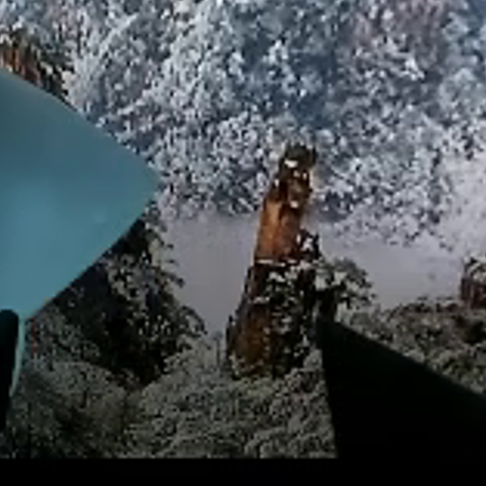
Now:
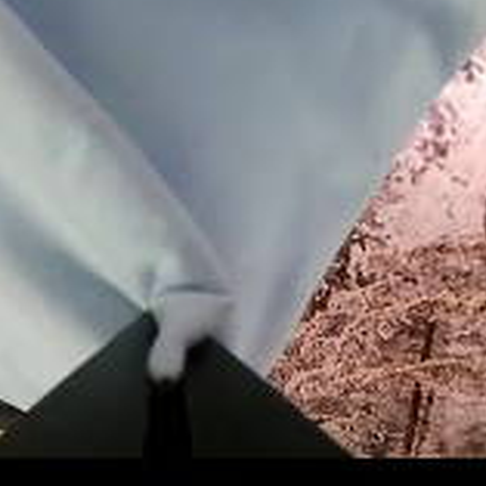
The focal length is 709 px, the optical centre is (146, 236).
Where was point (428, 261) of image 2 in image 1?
[406, 321]
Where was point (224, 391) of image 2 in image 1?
on the gripper
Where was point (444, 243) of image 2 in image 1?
[423, 304]
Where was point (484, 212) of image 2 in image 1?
[461, 277]
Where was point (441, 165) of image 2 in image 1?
[432, 234]
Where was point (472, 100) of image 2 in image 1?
[467, 180]
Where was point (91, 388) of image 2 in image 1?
on the gripper
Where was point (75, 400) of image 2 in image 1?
on the gripper
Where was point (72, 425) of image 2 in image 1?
on the gripper
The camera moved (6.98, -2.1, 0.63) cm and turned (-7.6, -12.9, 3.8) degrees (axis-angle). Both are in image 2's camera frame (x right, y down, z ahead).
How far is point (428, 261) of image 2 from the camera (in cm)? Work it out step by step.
In image 1: (406, 321)
Lens distortion: small
Without the rotation = (406, 321) rotated by (7.6, 12.9, -3.8) degrees = (608, 206)
Disparity in x = 608 − 428 = 180 px
Pixels from centre = 608 − 146 = 462 px
Depth = (focal length × move right − pixels from centre × move ahead) / disparity = (709 × 6.98 − 462 × 0.63) / 180 = (4948.82 − 291.06) / 180 = 4657.76 / 180 = 25.9 cm
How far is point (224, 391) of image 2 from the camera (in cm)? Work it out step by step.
In image 1: it moves with the camera, so can't triangulate
Estimated depth ≈ 12.0 cm
